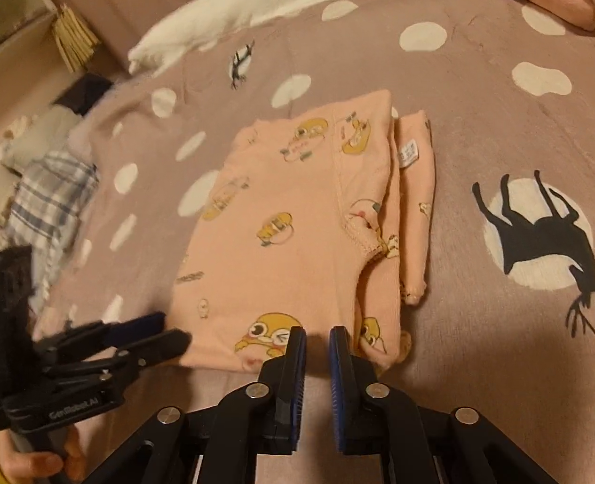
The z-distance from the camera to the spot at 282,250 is 0.163 m.
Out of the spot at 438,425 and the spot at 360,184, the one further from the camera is the spot at 360,184.
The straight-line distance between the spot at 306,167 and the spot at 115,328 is 0.197 m.
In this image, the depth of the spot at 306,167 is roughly 0.210 m.
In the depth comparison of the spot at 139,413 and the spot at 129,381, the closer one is the spot at 129,381.
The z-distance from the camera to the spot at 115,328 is 0.194 m.
